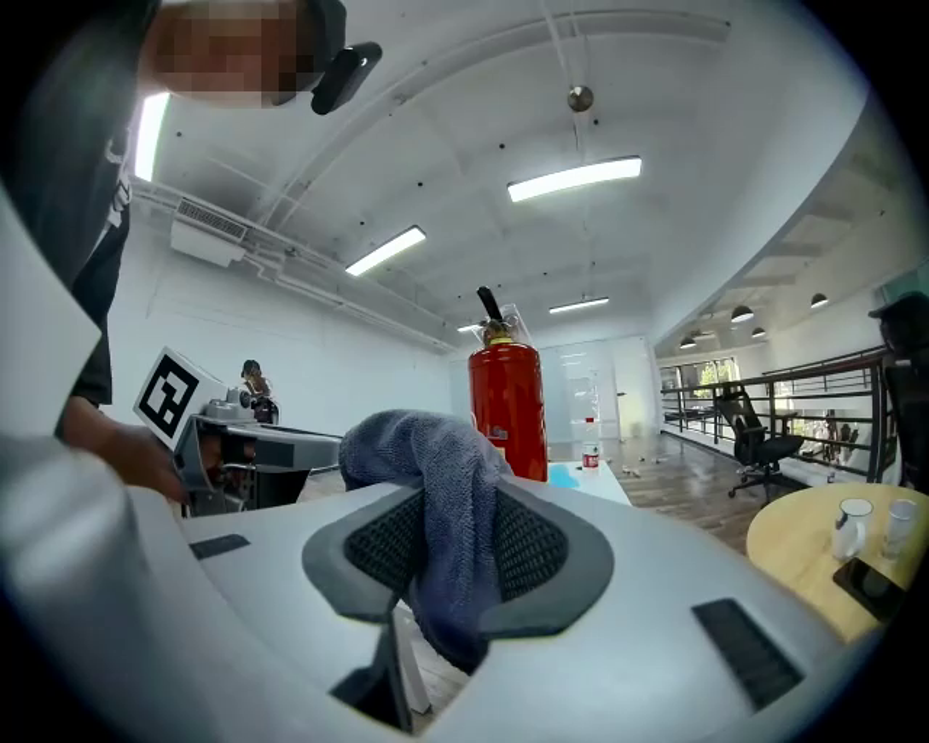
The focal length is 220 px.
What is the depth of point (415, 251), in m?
3.564
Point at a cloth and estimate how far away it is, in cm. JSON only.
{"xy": [459, 465], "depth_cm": 9.0}
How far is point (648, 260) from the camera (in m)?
3.333
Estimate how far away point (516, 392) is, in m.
0.325
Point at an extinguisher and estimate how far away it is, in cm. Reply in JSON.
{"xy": [508, 407], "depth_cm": 32.2}
